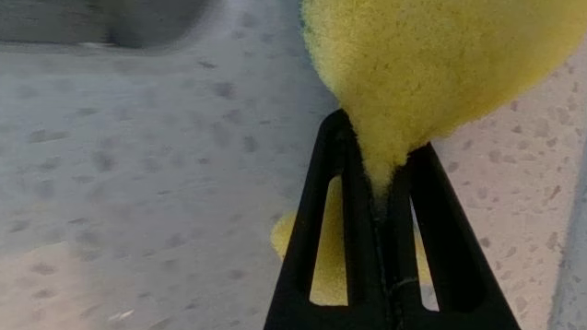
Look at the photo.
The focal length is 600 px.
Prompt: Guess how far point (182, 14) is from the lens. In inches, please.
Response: 4.9

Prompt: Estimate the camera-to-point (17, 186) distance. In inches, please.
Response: 4.8

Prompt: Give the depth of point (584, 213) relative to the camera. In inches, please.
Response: 6.3

